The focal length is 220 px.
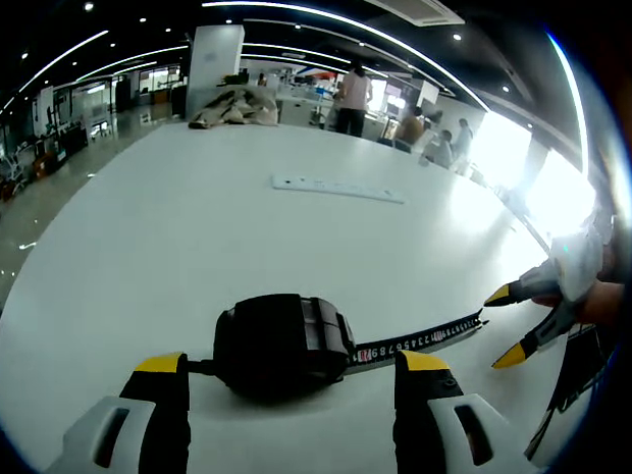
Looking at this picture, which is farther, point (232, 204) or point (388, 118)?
point (388, 118)

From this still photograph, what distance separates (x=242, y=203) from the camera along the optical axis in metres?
0.31

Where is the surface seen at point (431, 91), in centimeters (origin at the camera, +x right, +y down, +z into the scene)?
(354.2, -442.8, 474.3)

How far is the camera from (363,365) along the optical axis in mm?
161

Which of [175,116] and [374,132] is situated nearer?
[374,132]

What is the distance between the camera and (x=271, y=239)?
0.27m

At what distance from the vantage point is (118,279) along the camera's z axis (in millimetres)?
158

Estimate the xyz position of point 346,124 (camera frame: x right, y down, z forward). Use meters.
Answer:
(0.414, -1.490, 2.590)

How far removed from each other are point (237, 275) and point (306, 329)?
0.14 m

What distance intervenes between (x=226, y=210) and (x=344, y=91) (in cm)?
277.0

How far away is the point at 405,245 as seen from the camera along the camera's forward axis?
329 millimetres

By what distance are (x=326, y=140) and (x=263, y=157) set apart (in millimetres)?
365

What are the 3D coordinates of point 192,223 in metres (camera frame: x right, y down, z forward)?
(-0.162, -0.020, 0.253)

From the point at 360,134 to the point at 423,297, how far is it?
9.160 feet

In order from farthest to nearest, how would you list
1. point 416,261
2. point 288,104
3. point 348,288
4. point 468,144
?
point 468,144
point 288,104
point 416,261
point 348,288

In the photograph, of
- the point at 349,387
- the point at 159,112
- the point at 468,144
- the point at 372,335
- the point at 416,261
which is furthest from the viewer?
the point at 159,112

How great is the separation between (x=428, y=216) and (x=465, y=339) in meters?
0.30

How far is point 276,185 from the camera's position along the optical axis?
14.72 inches

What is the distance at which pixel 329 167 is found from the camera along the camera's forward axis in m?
0.51

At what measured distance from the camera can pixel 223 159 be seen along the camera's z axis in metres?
0.43

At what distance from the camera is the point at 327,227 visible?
1.018 feet

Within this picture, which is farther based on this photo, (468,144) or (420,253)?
(468,144)

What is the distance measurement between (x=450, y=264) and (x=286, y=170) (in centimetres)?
36.3
